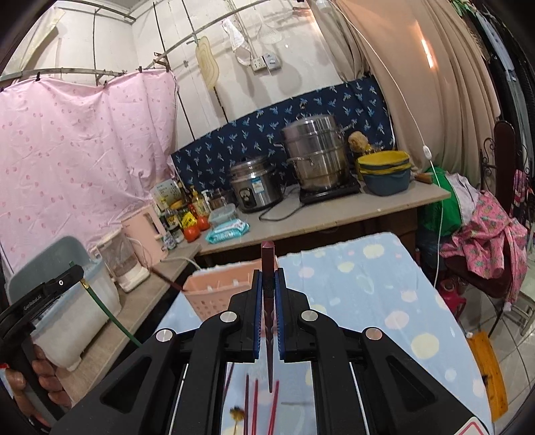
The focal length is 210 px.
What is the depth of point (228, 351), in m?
0.064
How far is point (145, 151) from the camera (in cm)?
106.1
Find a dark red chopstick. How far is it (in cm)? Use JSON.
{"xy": [276, 398], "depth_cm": 24.6}
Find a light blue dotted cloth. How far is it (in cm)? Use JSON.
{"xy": [366, 281], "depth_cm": 42.2}
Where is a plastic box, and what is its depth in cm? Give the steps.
Location: (225, 213)
Endpoints: (208, 221), (235, 209)
Size in the image = sqrt((235 - 208)**2 + (221 - 209)**2) = 30 px
Actual size ~ 14.8 cm
Depth = focal length * actual size / size in the image = 210 * 14.8 / 30 = 103.6 cm
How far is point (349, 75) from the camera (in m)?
0.944
